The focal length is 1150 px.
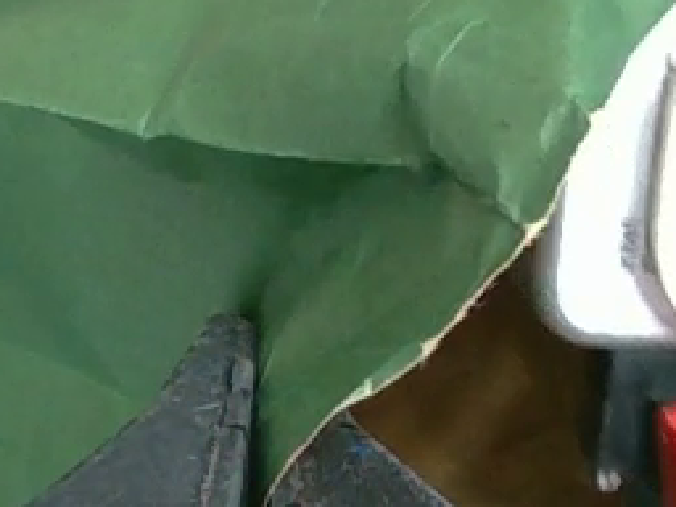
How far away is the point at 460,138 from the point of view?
10.2 centimetres

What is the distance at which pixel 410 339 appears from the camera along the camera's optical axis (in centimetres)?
10.1

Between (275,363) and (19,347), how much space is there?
6.6 cm

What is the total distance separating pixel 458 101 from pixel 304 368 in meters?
0.030

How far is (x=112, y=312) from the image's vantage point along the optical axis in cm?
15.4

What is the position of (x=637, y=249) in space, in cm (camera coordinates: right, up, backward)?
(3.1, 0.1, -12.0)

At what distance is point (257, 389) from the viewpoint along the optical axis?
0.115m

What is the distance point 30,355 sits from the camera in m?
0.170

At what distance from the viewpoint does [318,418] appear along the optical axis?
0.101 meters

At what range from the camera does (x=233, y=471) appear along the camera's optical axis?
3.66 inches

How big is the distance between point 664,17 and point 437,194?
0.031 metres

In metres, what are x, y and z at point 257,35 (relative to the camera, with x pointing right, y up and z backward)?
(-0.009, 0.024, -0.123)

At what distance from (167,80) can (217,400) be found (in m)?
0.041

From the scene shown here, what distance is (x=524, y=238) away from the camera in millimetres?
99

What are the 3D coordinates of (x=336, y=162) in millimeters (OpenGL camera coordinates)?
(0, 10, -119)

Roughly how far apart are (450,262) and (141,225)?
53 mm

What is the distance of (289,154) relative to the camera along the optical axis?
11.7 centimetres

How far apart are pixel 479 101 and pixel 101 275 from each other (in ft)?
0.231
